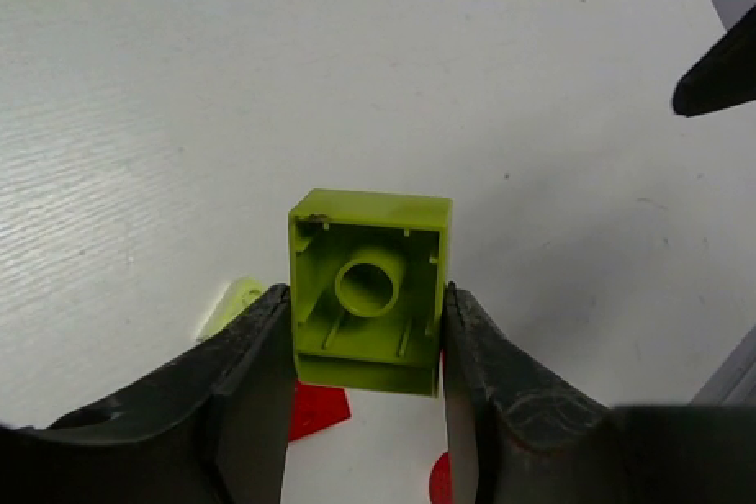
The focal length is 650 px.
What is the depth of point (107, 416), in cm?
7.4
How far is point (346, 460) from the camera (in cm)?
31.2
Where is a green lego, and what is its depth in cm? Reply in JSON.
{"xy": [367, 252], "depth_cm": 13.1}
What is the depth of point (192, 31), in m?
0.318
